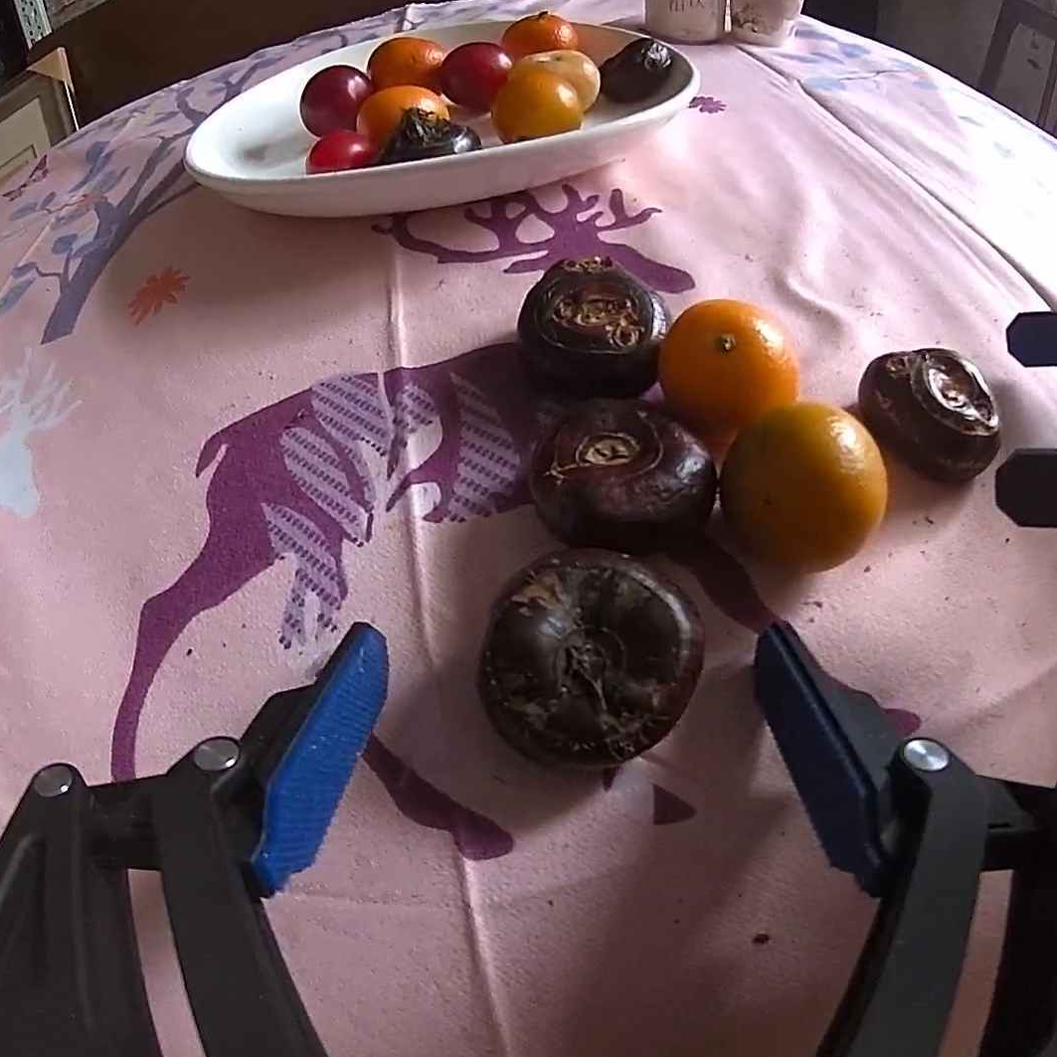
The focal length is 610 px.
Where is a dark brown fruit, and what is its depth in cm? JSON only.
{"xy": [591, 659], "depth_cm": 10.3}
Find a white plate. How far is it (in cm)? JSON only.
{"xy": [249, 148], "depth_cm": 26.1}
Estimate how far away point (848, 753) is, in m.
0.07
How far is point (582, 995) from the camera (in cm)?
8.0
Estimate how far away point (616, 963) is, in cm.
8.4
